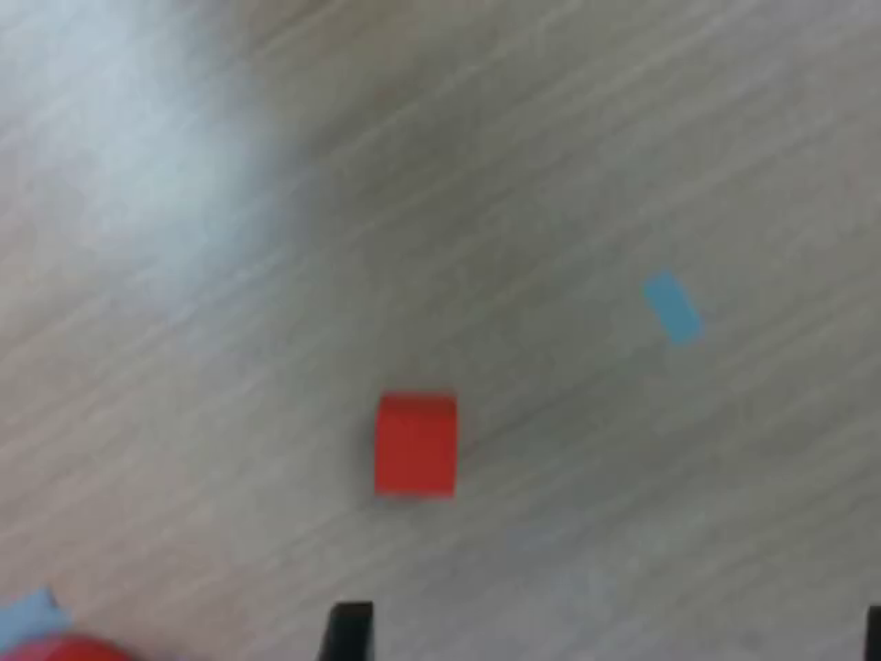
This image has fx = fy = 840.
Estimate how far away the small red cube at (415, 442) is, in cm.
28.3
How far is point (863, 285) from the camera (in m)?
0.275
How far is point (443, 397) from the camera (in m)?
0.284
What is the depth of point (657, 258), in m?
0.275
